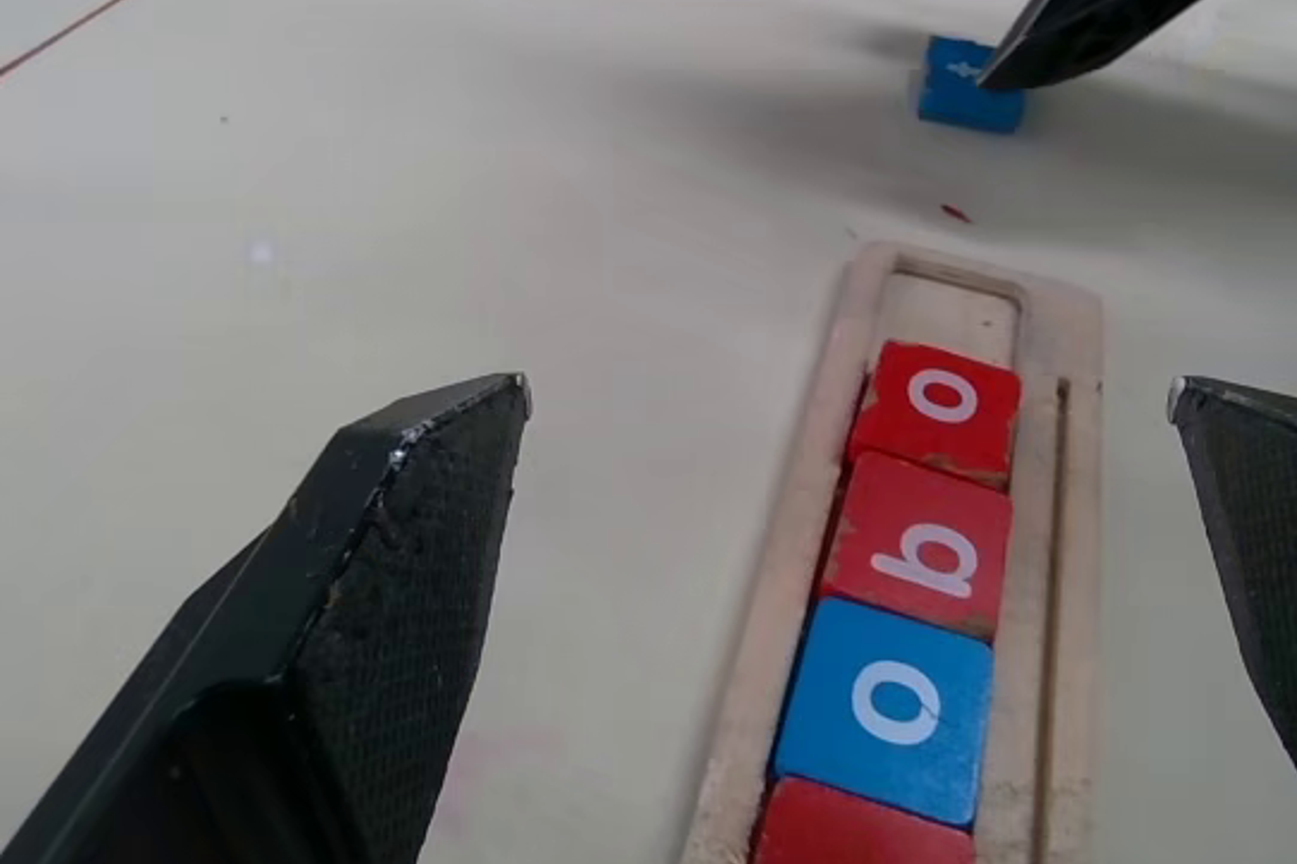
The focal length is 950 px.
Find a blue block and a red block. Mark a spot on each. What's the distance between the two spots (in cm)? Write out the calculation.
Blue block: at (886, 721), depth ≈ 14.0 cm
Red block: at (831, 853), depth ≈ 12.6 cm
Difference across the image ≈ 1.6 cm
Depth difference = 14.0 − 12.6 = 1.4 cm
Total distance = √(difference across the image² + depth difference²) = √(1.6² + 1.4²) = 2.1 cm
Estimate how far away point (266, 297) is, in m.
0.202
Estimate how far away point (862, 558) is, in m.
0.158
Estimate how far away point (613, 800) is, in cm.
14.1
